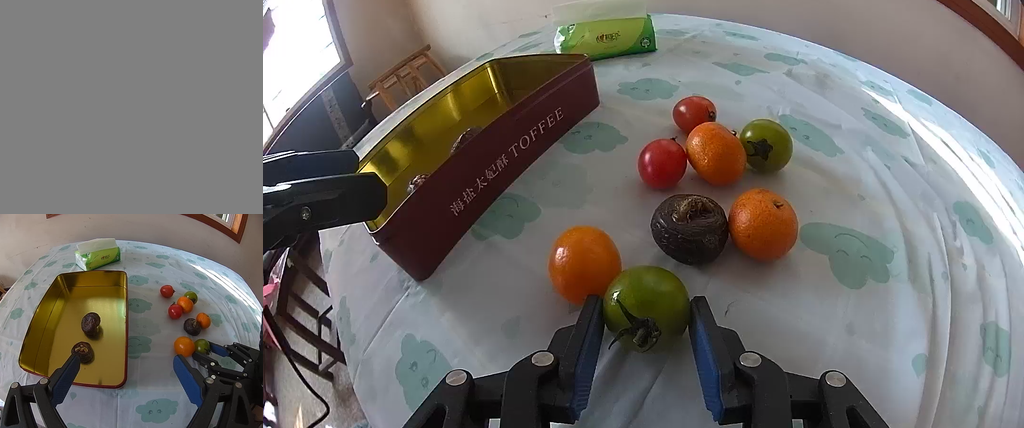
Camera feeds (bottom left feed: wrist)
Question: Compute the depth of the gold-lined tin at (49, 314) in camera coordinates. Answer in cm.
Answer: roughly 22.6 centimeters

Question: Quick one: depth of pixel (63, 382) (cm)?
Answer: roughly 7.0 centimeters

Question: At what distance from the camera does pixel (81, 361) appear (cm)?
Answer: roughly 17.0 centimeters

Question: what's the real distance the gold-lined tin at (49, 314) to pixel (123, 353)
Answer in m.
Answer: roughly 0.188 meters

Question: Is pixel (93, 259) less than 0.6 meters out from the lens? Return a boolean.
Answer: true

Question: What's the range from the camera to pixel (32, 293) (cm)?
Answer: roughly 26.9 centimeters

